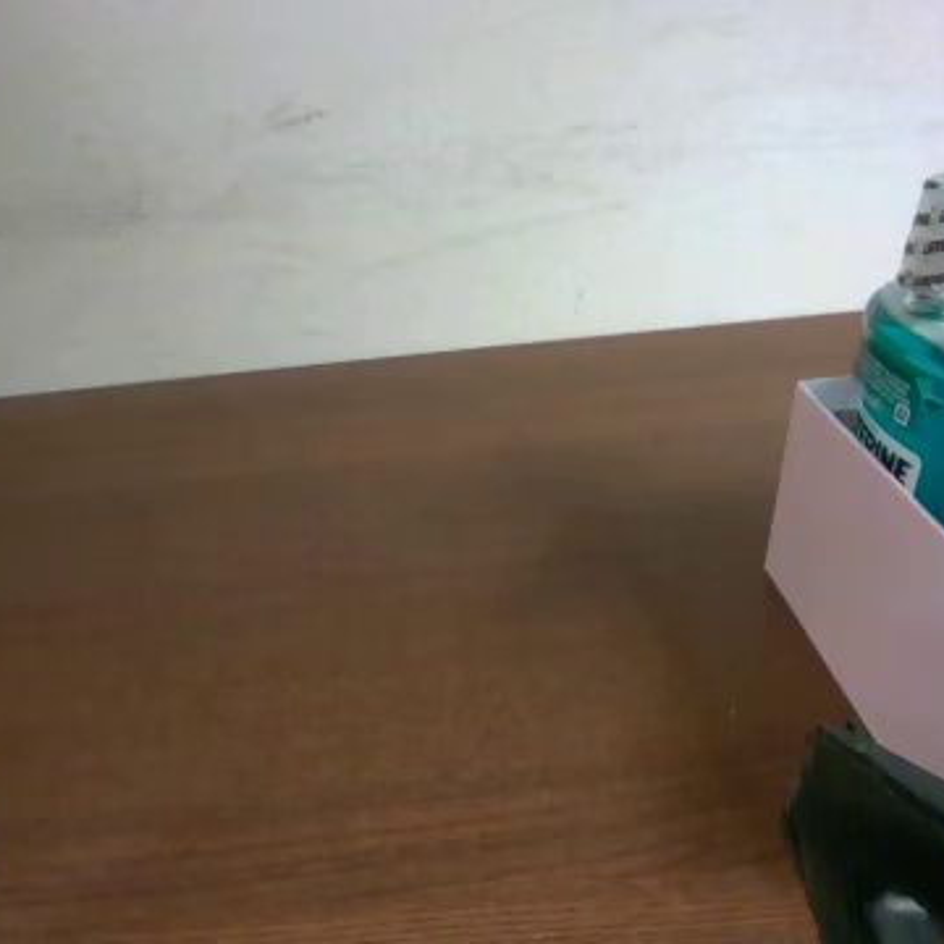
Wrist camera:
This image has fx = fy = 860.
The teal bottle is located 24 centimeters from the end effector's fingertips.
